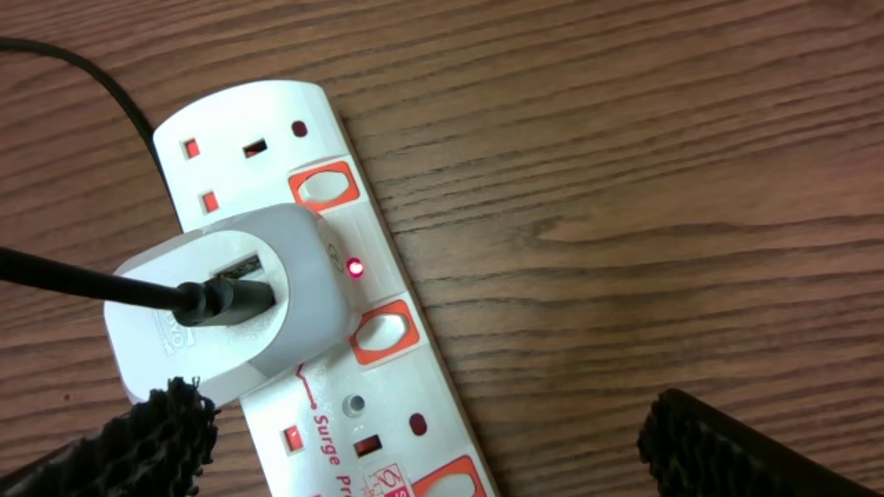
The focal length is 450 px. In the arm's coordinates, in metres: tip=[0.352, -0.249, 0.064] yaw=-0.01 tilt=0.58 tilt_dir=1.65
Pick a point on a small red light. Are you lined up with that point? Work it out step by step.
Small red light: pixel (354, 264)
Going straight down, the gripper lands at: (447, 376)
Error right in the image ≈ -0.031 m
Error up in the image ≈ 0.037 m
Image right, in the arm's axes = (cos(yaw), sin(yaw)) = (cos(-0.01), sin(-0.01)) = (1.000, -0.010)
Image up, in the arm's axes = (-sin(yaw), cos(yaw)) = (0.010, 1.000)
Move = error right * image right + error up * image up = -0.031 * (1.000, -0.010) + 0.037 * (0.010, 1.000) = (-0.031, 0.037) m
Goal = tip + move = (0.352, -0.249) + (-0.031, 0.037) = (0.321, -0.212) m
Length of the move = sqrt((-0.031)^2 + 0.037^2) = 0.048 m
Lined up (within 0.02 m)? 0.048 >= 0.02, so no
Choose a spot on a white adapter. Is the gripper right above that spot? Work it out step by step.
White adapter: pixel (235, 356)
Going straight down, the gripper lands at: (447, 376)
Error right in the image ≈ -0.052 m
Error up in the image ≈ 0.008 m
Image right, in the arm's axes = (cos(yaw), sin(yaw)) = (cos(-0.01), sin(-0.01)) = (1.000, -0.010)
Image up, in the arm's axes = (-sin(yaw), cos(yaw)) = (0.010, 1.000)
Move = error right * image right + error up * image up = -0.052 * (1.000, -0.010) + 0.008 * (0.010, 1.000) = (-0.052, 0.009) m
Goal = tip + move = (0.352, -0.249) + (-0.052, 0.009) = (0.300, -0.240) m
Length of the move = sqrt((-0.052)^2 + 0.009^2) = 0.053 m
Lined up (within 0.02 m)? 0.053 >= 0.02, so no
